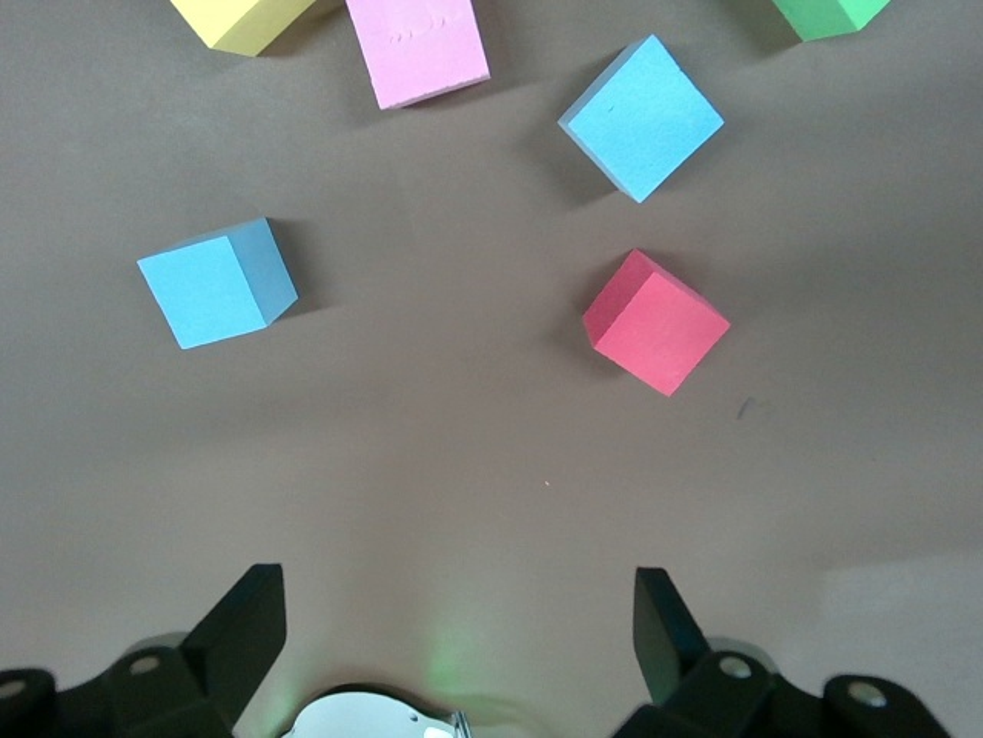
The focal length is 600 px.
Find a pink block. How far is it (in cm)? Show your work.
Position in the image: (647, 322)
Opposite edges: (603, 289), (699, 361)
Span in the image = sqrt((699 - 603)**2 + (361 - 289)**2) = 120 px
Physical span ~ 7.9 cm
Distance = focal length * physical span / span in the image = 600 * 7.9 / 120 = 39.5 cm
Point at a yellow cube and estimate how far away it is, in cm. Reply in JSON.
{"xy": [240, 26], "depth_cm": 30.5}
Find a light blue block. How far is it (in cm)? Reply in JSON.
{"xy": [639, 122], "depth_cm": 31.3}
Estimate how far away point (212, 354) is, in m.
0.438
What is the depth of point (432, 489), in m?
0.486
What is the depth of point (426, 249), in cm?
40.4
